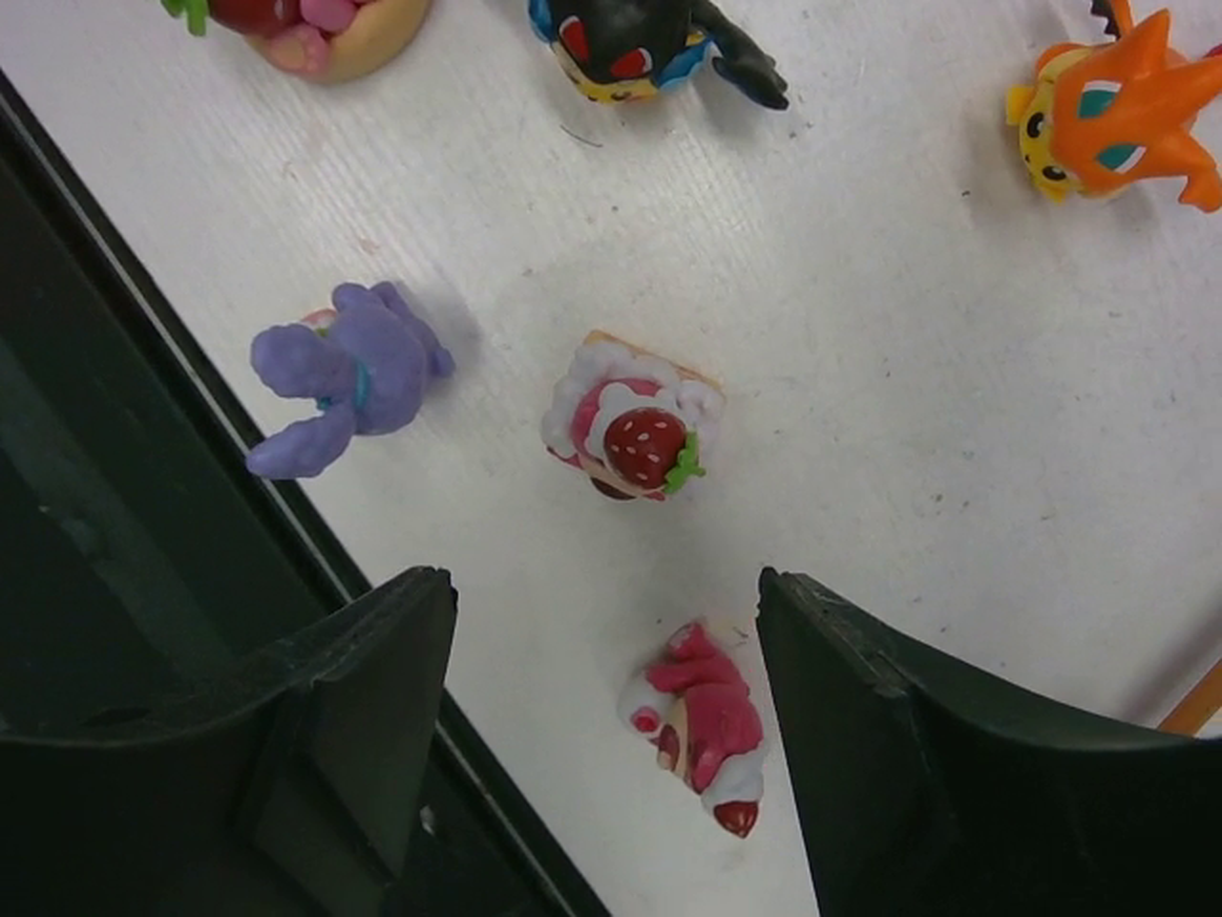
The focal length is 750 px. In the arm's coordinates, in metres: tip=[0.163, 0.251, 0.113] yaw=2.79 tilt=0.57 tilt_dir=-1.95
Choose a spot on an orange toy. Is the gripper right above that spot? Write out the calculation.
Orange toy: pixel (1117, 106)
Going straight down, the gripper lands at: (591, 466)
Offset right in the image ≈ 0.126 m
Offset up in the image ≈ 0.090 m
Image right, in the arm's axes = (cos(yaw), sin(yaw)) = (cos(2.79), sin(2.79)) = (-0.939, 0.344)
Image up, in the arm's axes = (-sin(yaw), cos(yaw)) = (-0.344, -0.939)
Move = offset right * image right + offset up * image up = 0.126 * (-0.939, 0.344) + 0.090 * (-0.344, -0.939) = (-0.149, -0.041) m
Goal = tip + move = (0.163, 0.251) + (-0.149, -0.041) = (0.014, 0.210) m
Distance to move = sqrt((-0.149)^2 + (-0.041)^2) = 0.155 m
Lined up (within 0.02 m)? 0.155 >= 0.02, so no
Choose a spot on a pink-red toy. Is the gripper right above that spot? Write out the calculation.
Pink-red toy: pixel (705, 723)
Going straight down, the gripper lands at: (591, 466)
Offset right in the image ≈ 0.035 m
Offset up in the image ≈ -0.085 m
Image right, in the arm's axes = (cos(yaw), sin(yaw)) = (cos(2.79), sin(2.79)) = (-0.939, 0.344)
Image up, in the arm's axes = (-sin(yaw), cos(yaw)) = (-0.344, -0.939)
Move = offset right * image right + offset up * image up = 0.035 * (-0.939, 0.344) + (-0.085) * (-0.344, -0.939) = (-0.004, 0.092) m
Goal = tip + move = (0.163, 0.251) + (-0.004, 0.092) = (0.159, 0.343) m
Distance to move = sqrt((-0.004)^2 + 0.092^2) = 0.092 m
Lined up (within 0.02 m)? 0.092 >= 0.02, so no
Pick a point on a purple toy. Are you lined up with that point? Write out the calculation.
Purple toy: pixel (348, 365)
Going straight down, the gripper lands at: (591, 466)
Offset right in the image ≈ -0.060 m
Offset up in the image ≈ 0.028 m
Image right, in the arm's axes = (cos(yaw), sin(yaw)) = (cos(2.79), sin(2.79)) = (-0.939, 0.344)
Image up, in the arm's axes = (-sin(yaw), cos(yaw)) = (-0.344, -0.939)
Move = offset right * image right + offset up * image up = -0.060 * (-0.939, 0.344) + 0.028 * (-0.344, -0.939) = (0.047, -0.047) m
Goal = tip + move = (0.163, 0.251) + (0.047, -0.047) = (0.210, 0.204) m
Distance to move = sqrt(0.047^2 + (-0.047)^2) = 0.066 m
Lined up (within 0.02 m)? 0.066 >= 0.02, so no
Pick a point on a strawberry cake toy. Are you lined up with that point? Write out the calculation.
Strawberry cake toy: pixel (634, 423)
Going straight down, the gripper lands at: (591, 466)
Offset right in the image ≈ 0.011 m
Offset up in the image ≈ 0.014 m
Image right, in the arm's axes = (cos(yaw), sin(yaw)) = (cos(2.79), sin(2.79)) = (-0.939, 0.344)
Image up, in the arm's axes = (-sin(yaw), cos(yaw)) = (-0.344, -0.939)
Move = offset right * image right + offset up * image up = 0.011 * (-0.939, 0.344) + 0.014 * (-0.344, -0.939) = (-0.015, -0.009) m
Goal = tip + move = (0.163, 0.251) + (-0.015, -0.009) = (0.148, 0.242) m
Distance to move = sqrt((-0.015)^2 + (-0.009)^2) = 0.017 m
Lined up (within 0.02 m)? 0.017 < 0.02, so yes
